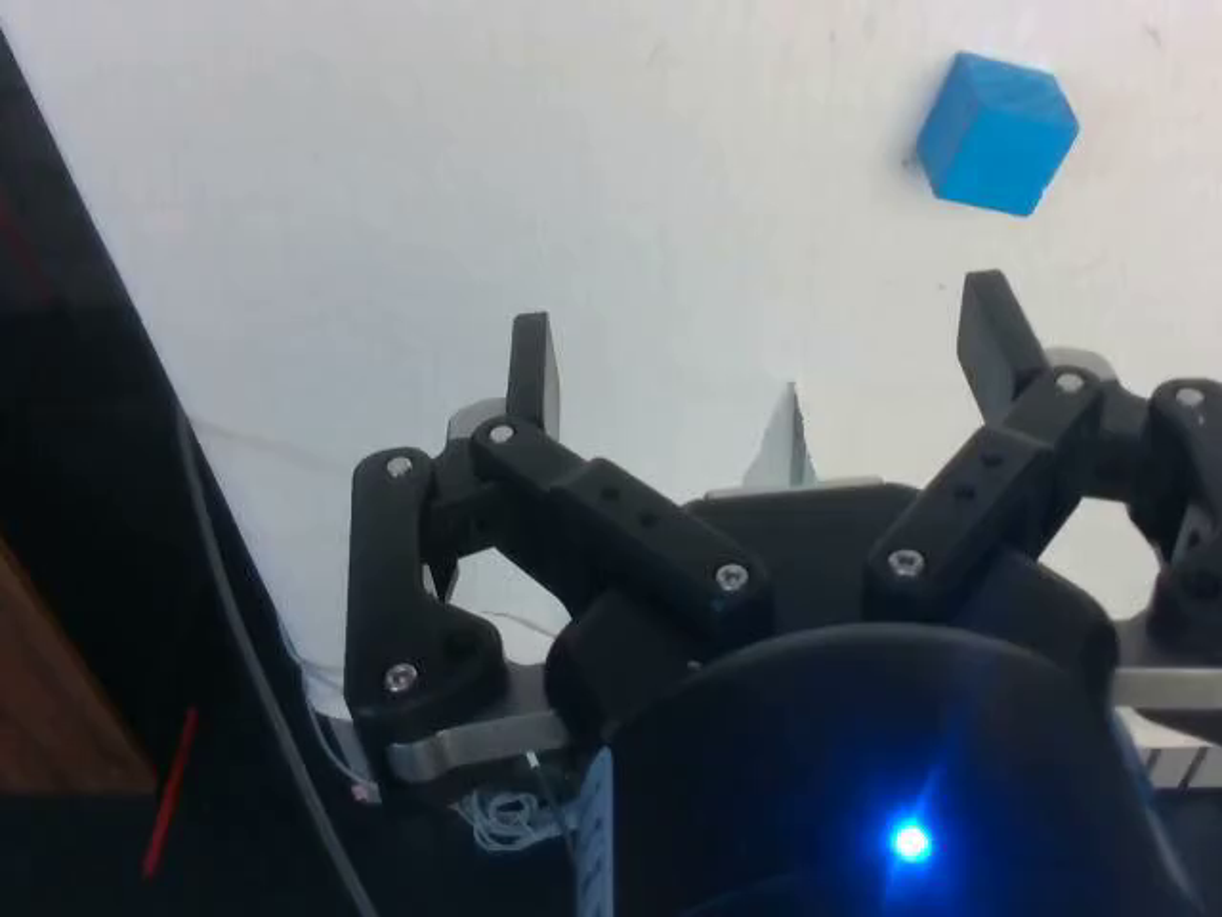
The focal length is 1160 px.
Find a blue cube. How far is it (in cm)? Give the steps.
Pixel: (997, 130)
Opposite edges: (967, 206), (1026, 65)
Apparent size = √((1026 - 967)² + (206 - 65)²) = 153 px
True size ≈ 7.1 cm
Distance = focal length · true size / apparent size = 1160 · 7.1 / 153 = 53.8 cm
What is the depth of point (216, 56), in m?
0.554
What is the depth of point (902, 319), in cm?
65.6
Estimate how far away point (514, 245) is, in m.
0.626
